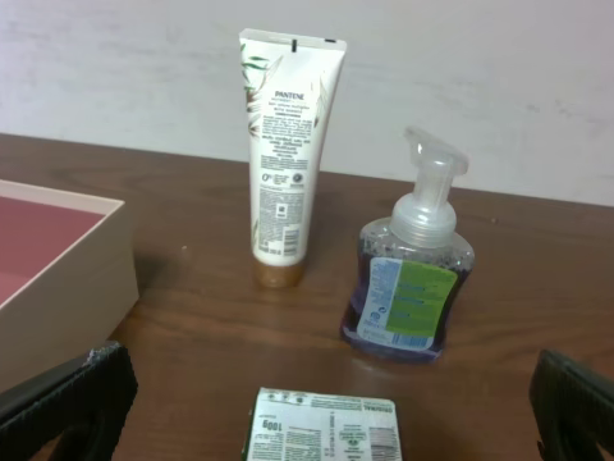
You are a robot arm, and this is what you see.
Operator: depth from camera for the spot at pixel <402, 329>
Give it in centimetres.
Robot: 29.9 centimetres
Operator: What's farther from the viewpoint: the spot at pixel <193, 149> or the spot at pixel <255, 430>?
Robot: the spot at pixel <193, 149>
Operator: Determine whether the spot at pixel <516, 68> is positioned at a distance of less than 30 centimetres from the camera. Reply YES or NO.
Robot: NO
Operator: At what distance from the camera does the spot at pixel <568, 133> appear in centimetres?
Robot: 56.3 centimetres
Operator: Check whether the distance from the camera to the spot at pixel <56, 160> is below 20 centimetres. Reply YES or NO.
Robot: NO
Operator: Next, the distance between the spot at pixel <56, 160> and the spot at pixel <402, 329>. Give it in centimetres.
Robot: 50.4 centimetres
Operator: At what distance from the camera does the spot at pixel <40, 165> appear in centimetres?
Robot: 54.3 centimetres
